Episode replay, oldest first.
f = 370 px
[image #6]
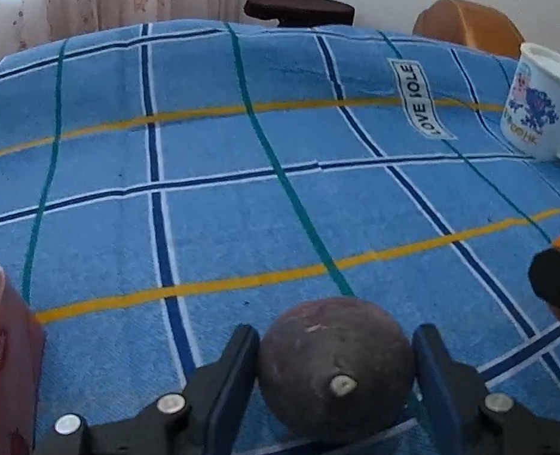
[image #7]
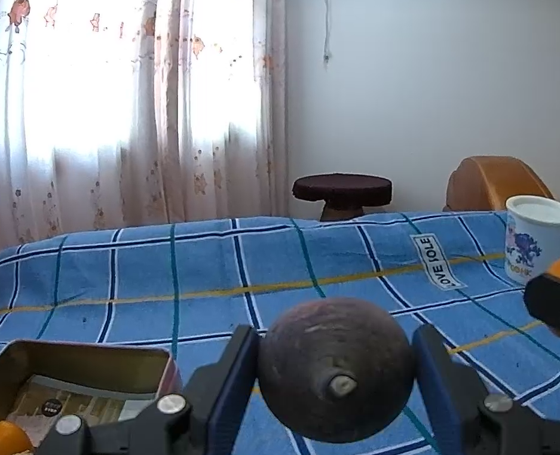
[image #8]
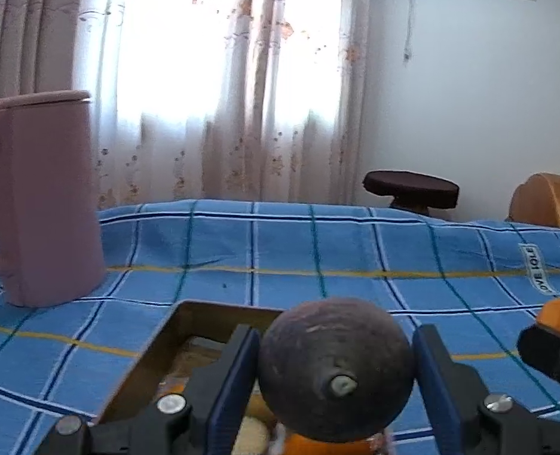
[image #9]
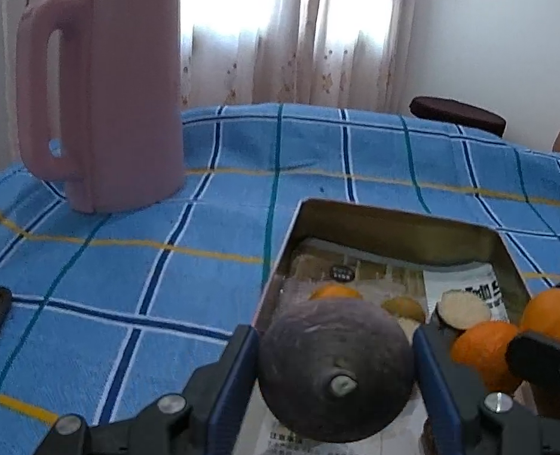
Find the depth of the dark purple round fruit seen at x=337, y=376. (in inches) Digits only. 3.5
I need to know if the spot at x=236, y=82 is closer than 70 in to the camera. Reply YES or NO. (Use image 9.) YES
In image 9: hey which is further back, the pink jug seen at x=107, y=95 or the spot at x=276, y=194 spot at x=276, y=194
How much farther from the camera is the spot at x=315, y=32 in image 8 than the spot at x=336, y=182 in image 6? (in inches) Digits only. 64.0
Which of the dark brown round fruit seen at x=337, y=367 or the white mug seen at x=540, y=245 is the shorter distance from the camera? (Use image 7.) dark brown round fruit
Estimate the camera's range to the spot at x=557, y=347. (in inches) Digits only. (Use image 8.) 4.0
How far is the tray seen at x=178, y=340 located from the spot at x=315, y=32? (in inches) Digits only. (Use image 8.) 78.3
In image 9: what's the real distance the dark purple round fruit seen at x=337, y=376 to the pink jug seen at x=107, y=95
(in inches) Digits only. 11.6
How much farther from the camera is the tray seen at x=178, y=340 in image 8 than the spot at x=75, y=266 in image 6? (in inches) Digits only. 4.2
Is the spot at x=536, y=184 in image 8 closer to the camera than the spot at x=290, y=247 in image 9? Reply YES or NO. NO
